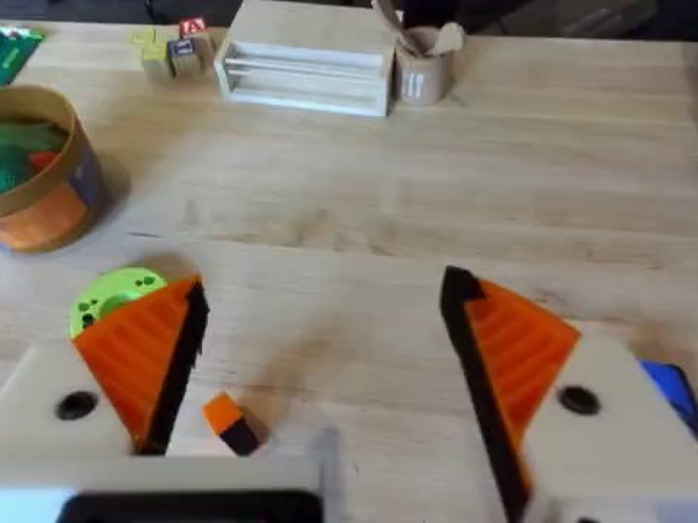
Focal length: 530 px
Please estimate how far the surface at (121, 164) lies from the surface at (166, 170). Round it. Write numbers in words.
Five centimetres
I want to know how far the surface at (390, 215) is from the camera. Round it. Write numbers in words.
Fifty-three centimetres
Estimate the true distance between the surface at (543, 403) and the surface at (237, 475). Round it. Write numbers in words.
Seven centimetres
What's the depth of the surface at (166, 170) in this frame? Round it. Write numbers in words.
Fifty-six centimetres
